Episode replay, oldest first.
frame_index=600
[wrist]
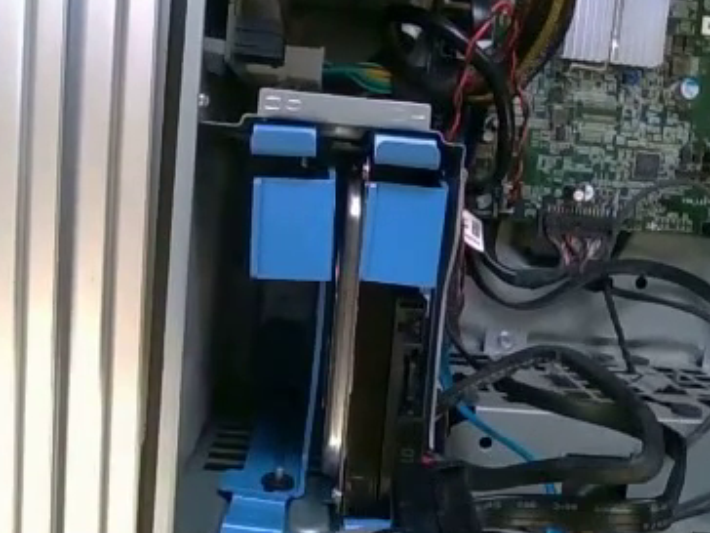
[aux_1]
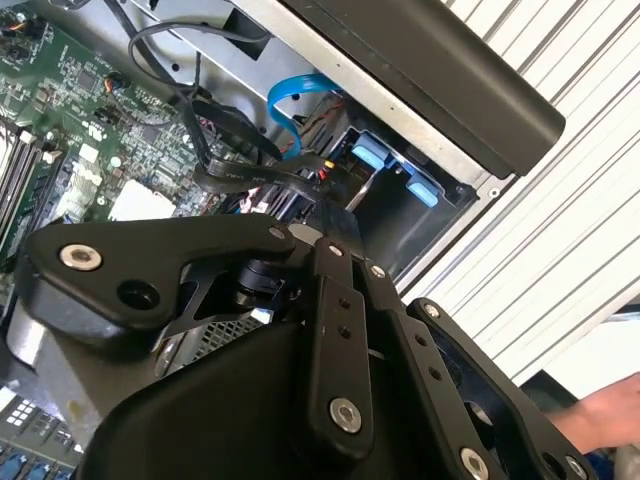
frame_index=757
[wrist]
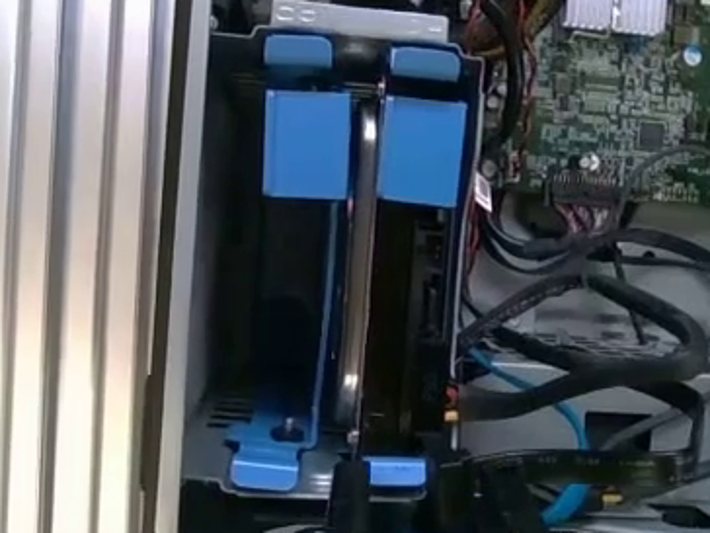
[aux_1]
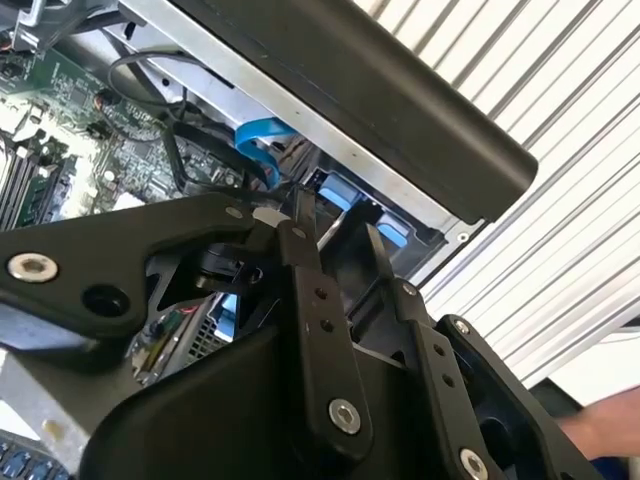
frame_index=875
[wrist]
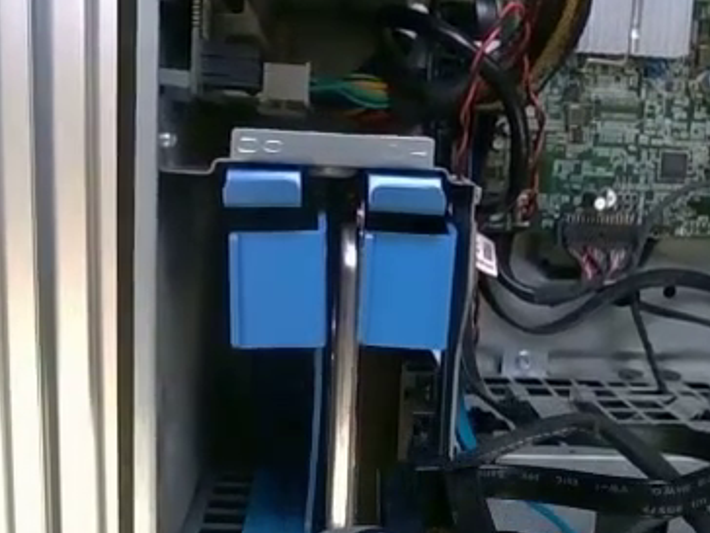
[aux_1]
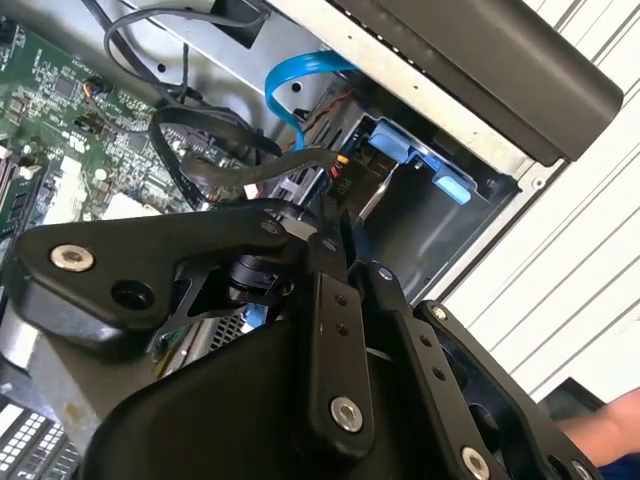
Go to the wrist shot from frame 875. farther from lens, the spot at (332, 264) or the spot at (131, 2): The spot at (332, 264)
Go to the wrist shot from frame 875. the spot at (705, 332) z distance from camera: 331 mm
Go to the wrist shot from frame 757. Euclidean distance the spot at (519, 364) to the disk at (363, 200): 81 mm
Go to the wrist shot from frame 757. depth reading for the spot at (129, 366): 336 mm
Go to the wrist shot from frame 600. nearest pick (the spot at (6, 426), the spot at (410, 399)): The spot at (410, 399)
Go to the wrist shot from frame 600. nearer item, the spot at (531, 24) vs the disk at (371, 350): The disk at (371, 350)
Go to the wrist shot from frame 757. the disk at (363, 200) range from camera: 197 mm
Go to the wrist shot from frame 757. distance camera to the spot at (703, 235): 351 mm
